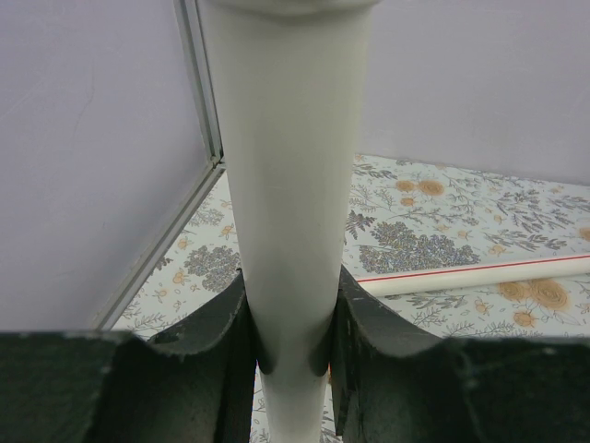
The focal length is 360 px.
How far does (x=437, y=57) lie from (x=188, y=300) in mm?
469

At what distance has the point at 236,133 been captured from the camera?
0.07m

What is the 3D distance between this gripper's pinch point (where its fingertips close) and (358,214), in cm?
39.0

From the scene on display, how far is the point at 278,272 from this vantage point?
89mm

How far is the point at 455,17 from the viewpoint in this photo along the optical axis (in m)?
0.47

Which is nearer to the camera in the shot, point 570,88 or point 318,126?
point 318,126

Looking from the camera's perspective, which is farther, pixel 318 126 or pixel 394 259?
pixel 394 259

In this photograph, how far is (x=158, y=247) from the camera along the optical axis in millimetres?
528

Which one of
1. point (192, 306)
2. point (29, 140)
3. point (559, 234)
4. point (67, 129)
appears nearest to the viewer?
point (192, 306)

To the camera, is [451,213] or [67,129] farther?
[451,213]

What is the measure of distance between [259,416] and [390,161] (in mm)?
453

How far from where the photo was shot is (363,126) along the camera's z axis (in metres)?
0.61

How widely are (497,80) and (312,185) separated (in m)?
0.55

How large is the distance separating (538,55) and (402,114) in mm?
191

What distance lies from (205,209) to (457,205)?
0.38 meters

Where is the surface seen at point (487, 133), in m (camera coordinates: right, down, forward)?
(0.293, -0.140, 0.562)

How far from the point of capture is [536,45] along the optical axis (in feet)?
1.54

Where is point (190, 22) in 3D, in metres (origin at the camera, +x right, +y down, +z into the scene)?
(-0.164, -0.298, 0.534)

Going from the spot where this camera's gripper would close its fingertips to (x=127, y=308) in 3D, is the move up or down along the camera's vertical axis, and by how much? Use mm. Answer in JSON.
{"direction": "down", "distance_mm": 81}

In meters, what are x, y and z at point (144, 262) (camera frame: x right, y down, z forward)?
(-0.223, 0.057, 0.514)

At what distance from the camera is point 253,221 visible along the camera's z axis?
81 mm

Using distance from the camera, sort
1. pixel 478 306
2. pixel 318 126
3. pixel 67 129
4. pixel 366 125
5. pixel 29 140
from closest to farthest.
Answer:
pixel 318 126 < pixel 29 140 < pixel 67 129 < pixel 478 306 < pixel 366 125

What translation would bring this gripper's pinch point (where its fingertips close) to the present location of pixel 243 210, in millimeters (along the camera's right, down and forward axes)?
(-11, -22, -68)

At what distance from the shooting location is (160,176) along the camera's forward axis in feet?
1.82

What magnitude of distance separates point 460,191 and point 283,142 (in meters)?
0.56

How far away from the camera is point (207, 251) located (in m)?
0.48

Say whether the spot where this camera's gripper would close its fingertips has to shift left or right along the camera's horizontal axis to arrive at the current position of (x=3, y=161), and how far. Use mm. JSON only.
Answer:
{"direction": "left", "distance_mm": 264}
